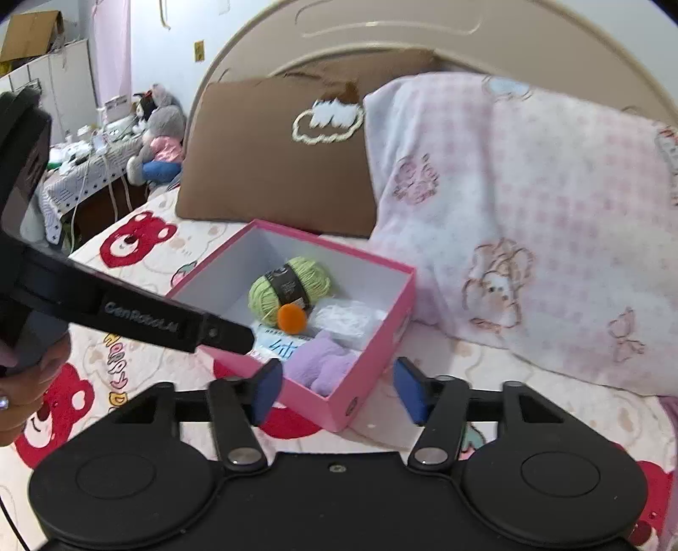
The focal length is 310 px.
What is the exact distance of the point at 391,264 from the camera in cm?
40.6

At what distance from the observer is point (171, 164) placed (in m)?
1.067

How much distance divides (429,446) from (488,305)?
374mm

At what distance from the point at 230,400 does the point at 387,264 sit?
349 mm

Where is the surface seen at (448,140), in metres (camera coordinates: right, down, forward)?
(0.148, -0.205, 0.369)

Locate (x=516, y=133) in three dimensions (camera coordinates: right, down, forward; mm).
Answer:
(234, -209, 326)

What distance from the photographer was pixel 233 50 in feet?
2.146

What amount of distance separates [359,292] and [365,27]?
0.510 m

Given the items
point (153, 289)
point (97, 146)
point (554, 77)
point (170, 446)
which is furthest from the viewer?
point (97, 146)

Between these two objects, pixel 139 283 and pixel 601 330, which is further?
pixel 139 283

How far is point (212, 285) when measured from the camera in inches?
18.53

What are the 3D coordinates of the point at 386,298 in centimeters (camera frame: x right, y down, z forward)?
(7.2, 0.6, 45.5)

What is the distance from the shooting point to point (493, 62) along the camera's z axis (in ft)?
1.165

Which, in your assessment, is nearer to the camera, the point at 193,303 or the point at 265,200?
the point at 193,303

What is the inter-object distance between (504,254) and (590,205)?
142 mm

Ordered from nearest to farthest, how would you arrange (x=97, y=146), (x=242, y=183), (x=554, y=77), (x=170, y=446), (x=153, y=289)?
(x=170, y=446), (x=554, y=77), (x=153, y=289), (x=242, y=183), (x=97, y=146)

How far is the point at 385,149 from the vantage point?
1.462 ft

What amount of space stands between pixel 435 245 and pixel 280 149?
0.366 meters

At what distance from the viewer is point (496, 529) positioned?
3.6 cm

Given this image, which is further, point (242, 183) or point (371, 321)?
point (242, 183)

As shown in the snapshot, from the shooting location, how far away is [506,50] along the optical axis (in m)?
0.331

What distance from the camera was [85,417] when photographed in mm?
357

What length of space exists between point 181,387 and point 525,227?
525mm
